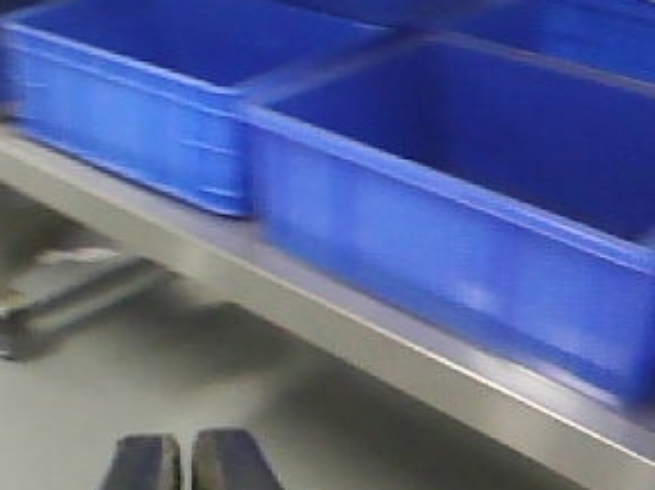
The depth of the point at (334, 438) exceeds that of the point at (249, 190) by 0.26m.
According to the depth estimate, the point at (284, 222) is 1.25m from the camera.
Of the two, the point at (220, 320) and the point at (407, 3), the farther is the point at (220, 320).
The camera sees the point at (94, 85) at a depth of 1.39m.
